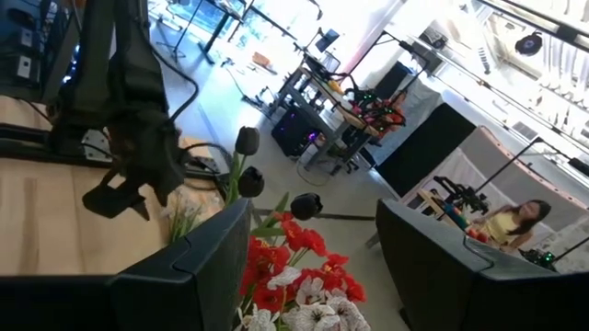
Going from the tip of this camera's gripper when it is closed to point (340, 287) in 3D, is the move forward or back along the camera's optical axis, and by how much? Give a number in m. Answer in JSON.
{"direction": "forward", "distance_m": 0.209}

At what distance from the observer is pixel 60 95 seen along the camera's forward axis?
534mm

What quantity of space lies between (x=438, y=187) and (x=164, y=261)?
335.0 cm

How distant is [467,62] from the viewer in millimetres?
4692

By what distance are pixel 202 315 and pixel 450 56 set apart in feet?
18.56

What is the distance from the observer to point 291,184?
3121 millimetres

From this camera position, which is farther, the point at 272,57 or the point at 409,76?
the point at 272,57

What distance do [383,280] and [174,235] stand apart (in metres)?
2.67

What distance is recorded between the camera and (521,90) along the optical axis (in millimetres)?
4321

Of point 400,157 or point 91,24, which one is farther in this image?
point 400,157

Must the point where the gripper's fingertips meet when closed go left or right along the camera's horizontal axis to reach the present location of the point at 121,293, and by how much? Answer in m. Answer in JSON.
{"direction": "left", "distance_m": 0.031}

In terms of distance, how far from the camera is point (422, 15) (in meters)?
4.65

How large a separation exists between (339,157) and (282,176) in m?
1.09

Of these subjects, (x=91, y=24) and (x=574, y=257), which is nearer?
(x=91, y=24)

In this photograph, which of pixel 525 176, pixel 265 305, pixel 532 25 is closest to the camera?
pixel 265 305

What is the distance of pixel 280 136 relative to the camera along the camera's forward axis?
12.082ft

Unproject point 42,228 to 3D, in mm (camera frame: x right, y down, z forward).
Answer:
(-402, 107, 476)

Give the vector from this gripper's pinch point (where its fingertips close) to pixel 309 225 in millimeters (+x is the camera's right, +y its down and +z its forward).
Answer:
(144, 560, 2635)

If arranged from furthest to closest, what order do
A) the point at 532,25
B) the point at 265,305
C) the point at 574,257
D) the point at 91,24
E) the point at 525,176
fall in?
the point at 525,176 → the point at 574,257 → the point at 532,25 → the point at 91,24 → the point at 265,305

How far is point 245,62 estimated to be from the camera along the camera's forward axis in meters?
4.75

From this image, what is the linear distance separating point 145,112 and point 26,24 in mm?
2081

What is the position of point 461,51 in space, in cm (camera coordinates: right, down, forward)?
(269.2, -176.3, 473.7)

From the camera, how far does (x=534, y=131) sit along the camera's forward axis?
13.755ft

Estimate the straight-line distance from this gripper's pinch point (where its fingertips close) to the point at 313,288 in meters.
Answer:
0.22

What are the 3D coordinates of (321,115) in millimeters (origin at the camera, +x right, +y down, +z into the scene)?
(343, -560, 3572)

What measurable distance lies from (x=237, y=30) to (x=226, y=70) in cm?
65.0

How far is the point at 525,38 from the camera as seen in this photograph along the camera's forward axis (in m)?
3.83
